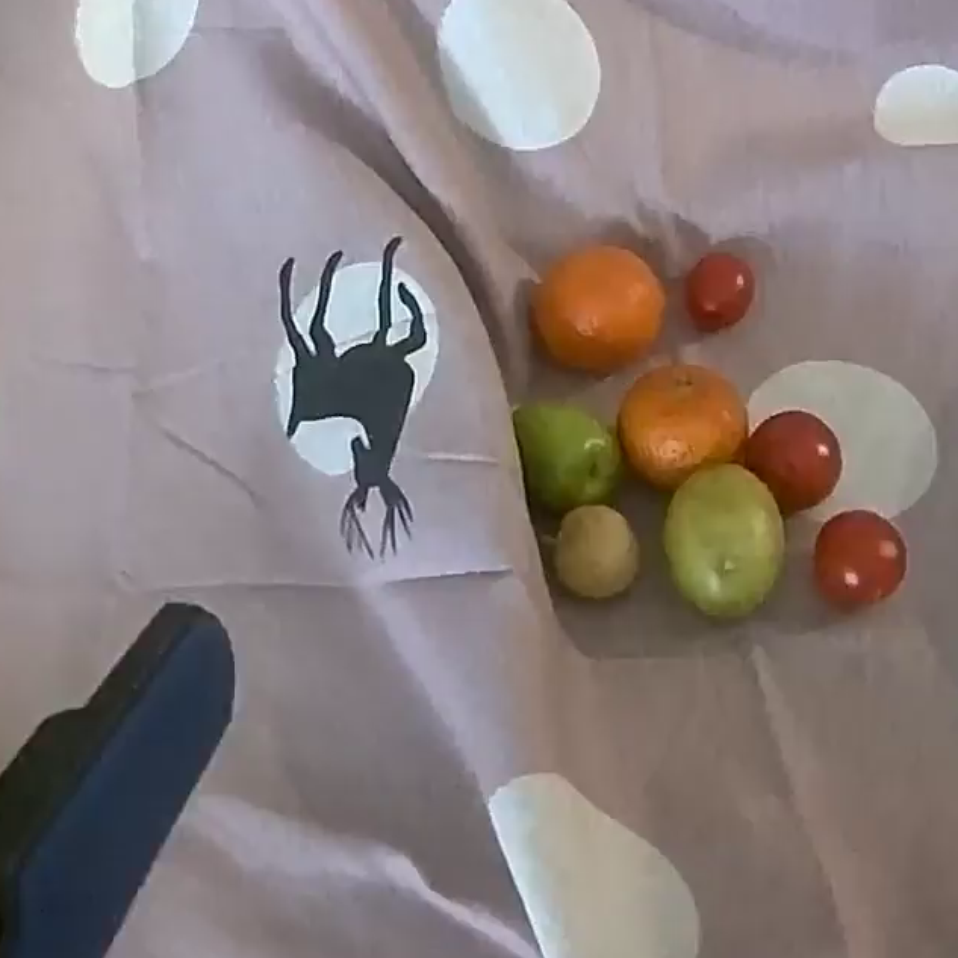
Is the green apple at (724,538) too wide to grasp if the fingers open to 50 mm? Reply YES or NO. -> NO.
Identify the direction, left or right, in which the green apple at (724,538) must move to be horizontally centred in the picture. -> Left.
